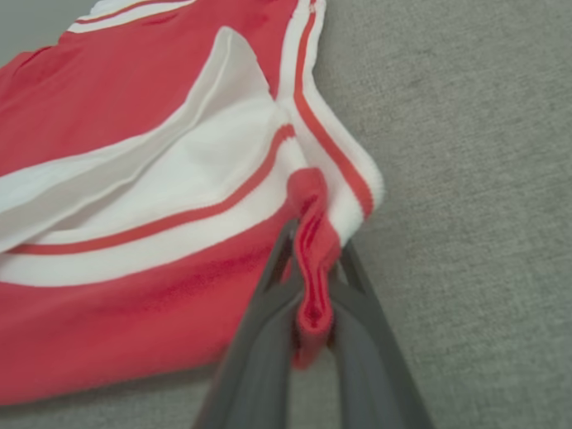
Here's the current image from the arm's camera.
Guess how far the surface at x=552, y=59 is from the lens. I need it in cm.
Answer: 13.5 cm.
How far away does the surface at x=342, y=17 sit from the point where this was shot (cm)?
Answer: 18.7 cm.
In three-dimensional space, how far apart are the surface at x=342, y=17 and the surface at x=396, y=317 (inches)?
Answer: 5.6 in.
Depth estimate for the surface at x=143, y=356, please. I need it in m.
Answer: 0.126 m.
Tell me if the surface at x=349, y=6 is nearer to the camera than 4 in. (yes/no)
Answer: No.
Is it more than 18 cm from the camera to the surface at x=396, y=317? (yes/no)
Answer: No.
